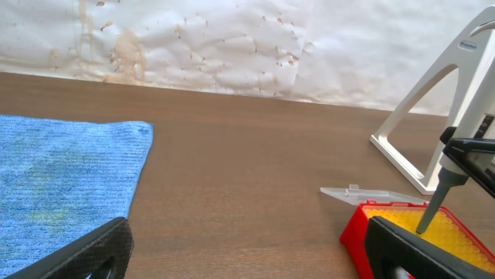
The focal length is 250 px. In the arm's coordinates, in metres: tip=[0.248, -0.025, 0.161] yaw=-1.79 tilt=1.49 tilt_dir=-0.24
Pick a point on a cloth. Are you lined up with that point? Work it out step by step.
Cloth: at (73, 162)
Where the gripper would land if it went straight down: below the picture
Offset right in the picture ≈ -0.213 m
Offset up in the picture ≈ 0.190 m
Picture right, in the arm's axes = (cos(yaw), sin(yaw)) = (cos(-1.79), sin(-1.79)) = (-0.217, -0.976)
Picture up, in the arm's axes = (-sin(yaw), cos(yaw)) = (0.976, -0.217)
Move = offset right × picture right + offset up × picture up = -0.213 × (-0.217, -0.976) + 0.190 × (0.976, -0.217) = (0.232, 0.167) m
Goal = tip + move = (0.248, -0.025) + (0.232, 0.167) = (0.480, 0.142) m
Distance to move = √(0.232² + 0.167²) = 0.286 m
Lined up (within 0.02 m)? 0.286 ≥ 0.02, so no
